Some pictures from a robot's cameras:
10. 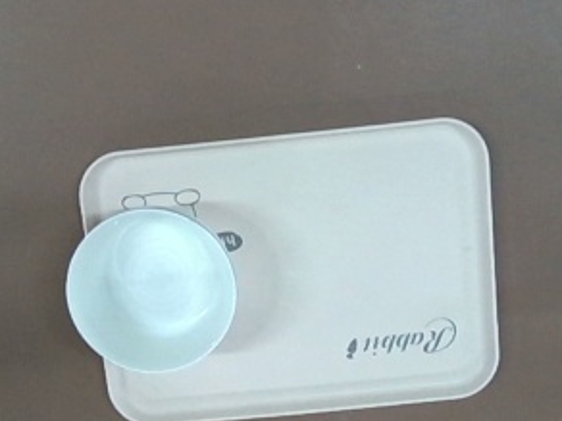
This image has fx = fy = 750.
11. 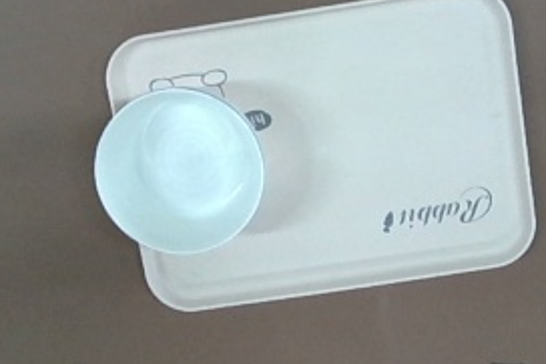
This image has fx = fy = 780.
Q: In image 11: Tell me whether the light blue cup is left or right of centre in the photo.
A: left
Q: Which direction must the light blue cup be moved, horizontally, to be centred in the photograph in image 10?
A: right
